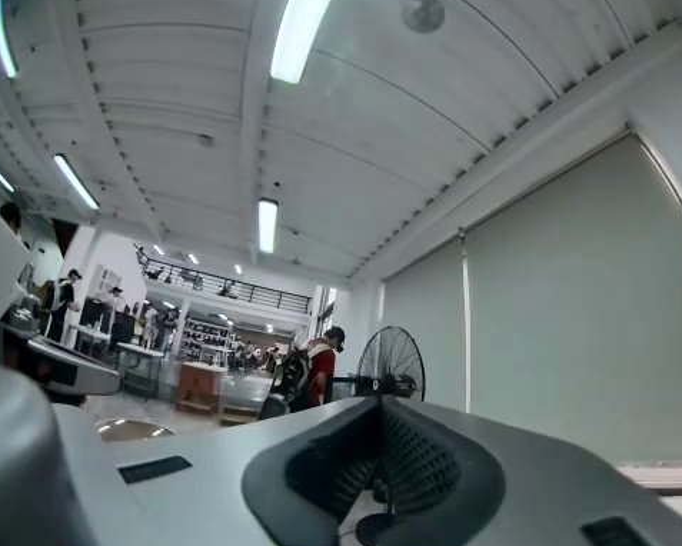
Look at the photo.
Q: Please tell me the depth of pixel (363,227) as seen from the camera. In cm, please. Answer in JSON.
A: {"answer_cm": 335.9}
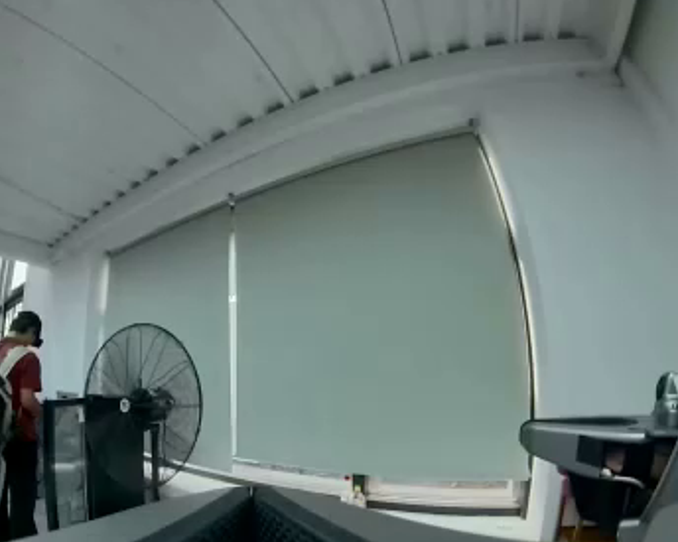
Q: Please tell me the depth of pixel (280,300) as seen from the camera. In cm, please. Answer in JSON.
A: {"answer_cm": 216.8}
